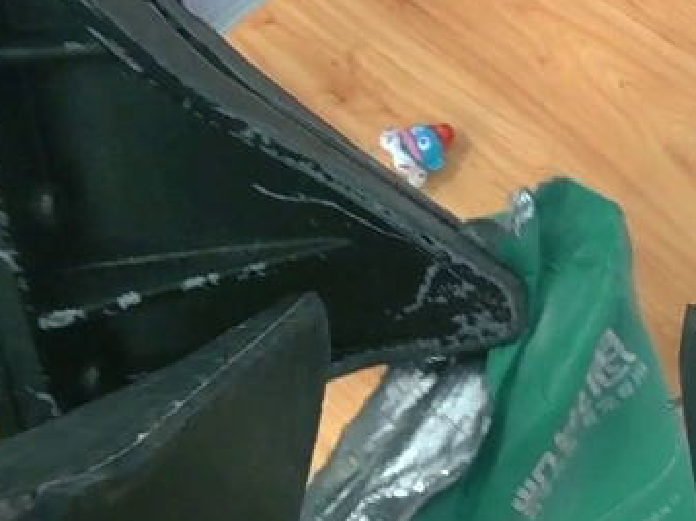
| viewer distance to point (584, 124) | 56 centimeters. |
| estimated depth of point (551, 37) | 59 centimeters. |
| point (616, 474) to point (584, 124) dist | 42 centimeters. |
| point (124, 109) distance from lens | 14 centimeters. |
